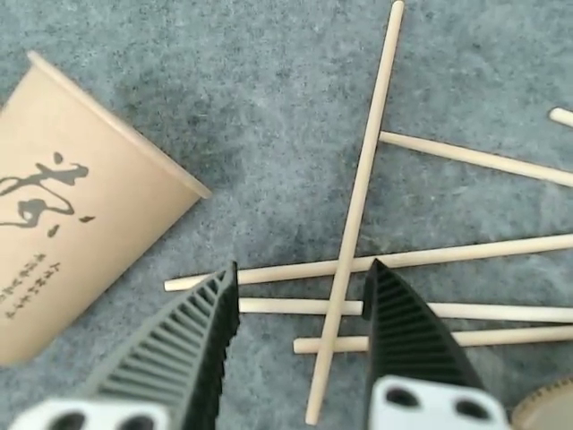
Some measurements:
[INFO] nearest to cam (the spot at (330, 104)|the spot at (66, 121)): spot at (66, 121)
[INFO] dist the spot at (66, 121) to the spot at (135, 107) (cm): 8.0
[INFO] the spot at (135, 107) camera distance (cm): 19.0
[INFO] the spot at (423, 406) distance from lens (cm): 7.2
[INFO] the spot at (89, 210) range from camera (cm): 12.3
